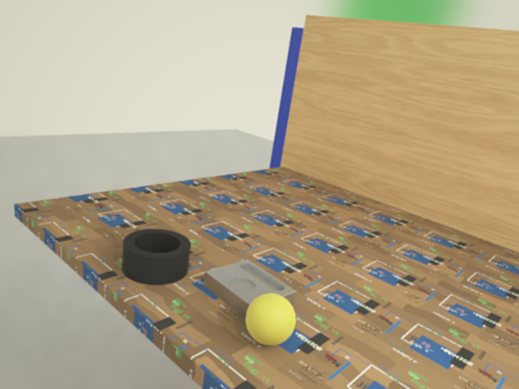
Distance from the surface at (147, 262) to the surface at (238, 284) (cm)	14
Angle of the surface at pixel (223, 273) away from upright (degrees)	90
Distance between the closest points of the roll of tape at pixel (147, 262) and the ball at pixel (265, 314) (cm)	15
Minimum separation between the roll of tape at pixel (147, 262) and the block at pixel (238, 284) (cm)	4
